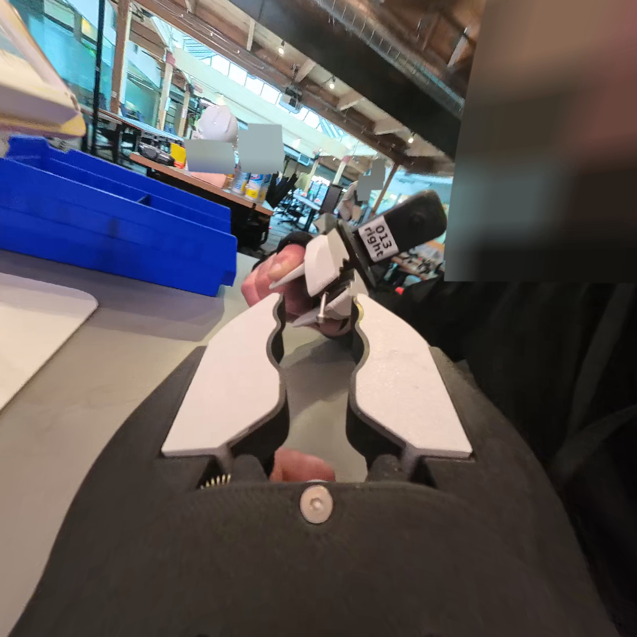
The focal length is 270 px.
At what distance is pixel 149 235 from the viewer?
0.33m

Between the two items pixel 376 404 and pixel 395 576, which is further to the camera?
pixel 376 404

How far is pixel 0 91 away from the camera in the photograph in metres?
0.15

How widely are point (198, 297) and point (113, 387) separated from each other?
7.68 inches

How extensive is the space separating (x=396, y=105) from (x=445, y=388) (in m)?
4.93

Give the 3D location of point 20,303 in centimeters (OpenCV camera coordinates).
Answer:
(-27.3, -1.4, 24.5)

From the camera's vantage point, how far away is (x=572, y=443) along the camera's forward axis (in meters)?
0.23

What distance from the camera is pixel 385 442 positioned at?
0.213 feet

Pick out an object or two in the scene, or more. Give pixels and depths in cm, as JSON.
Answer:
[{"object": "grey table", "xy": [103, 396], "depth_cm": 20.4}, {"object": "white mat", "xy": [34, 337], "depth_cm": 21.9}, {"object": "blue bin", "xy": [120, 220], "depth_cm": 31.2}, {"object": "screw", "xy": [323, 305], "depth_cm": 15.4}]

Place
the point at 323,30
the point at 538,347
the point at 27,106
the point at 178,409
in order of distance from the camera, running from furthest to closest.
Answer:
1. the point at 323,30
2. the point at 538,347
3. the point at 27,106
4. the point at 178,409

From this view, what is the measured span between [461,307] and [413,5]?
14.739ft

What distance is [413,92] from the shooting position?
358.2cm

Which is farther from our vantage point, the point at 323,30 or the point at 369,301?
the point at 323,30

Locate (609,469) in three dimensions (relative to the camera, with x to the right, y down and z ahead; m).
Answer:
(0.227, 0.118, 0.209)

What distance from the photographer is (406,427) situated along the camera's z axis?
0.07m

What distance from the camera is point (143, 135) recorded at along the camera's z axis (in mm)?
4742

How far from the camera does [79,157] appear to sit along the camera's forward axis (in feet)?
1.38

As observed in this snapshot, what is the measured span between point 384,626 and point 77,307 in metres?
0.34
